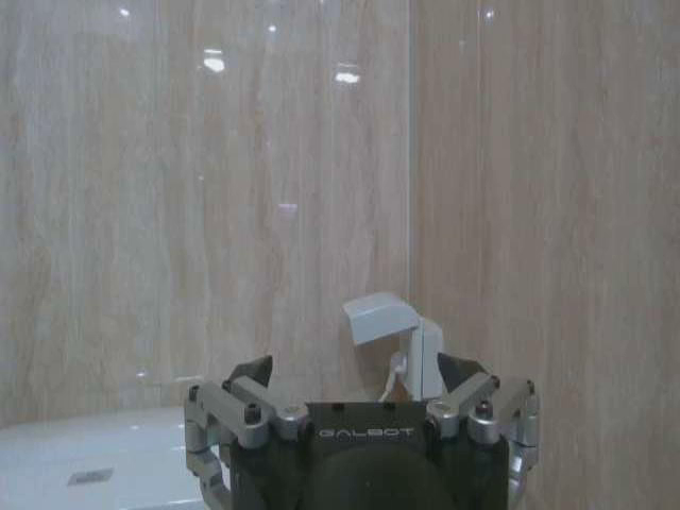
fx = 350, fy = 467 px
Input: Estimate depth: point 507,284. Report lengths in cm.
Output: That's 37.7 cm.
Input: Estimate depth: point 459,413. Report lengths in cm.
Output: That's 13.3 cm.
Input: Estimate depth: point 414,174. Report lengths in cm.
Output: That's 63.2 cm.
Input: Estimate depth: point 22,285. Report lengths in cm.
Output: That's 54.9 cm.
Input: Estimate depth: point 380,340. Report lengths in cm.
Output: That's 63.8 cm.
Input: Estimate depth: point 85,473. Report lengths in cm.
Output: That's 36.7 cm.
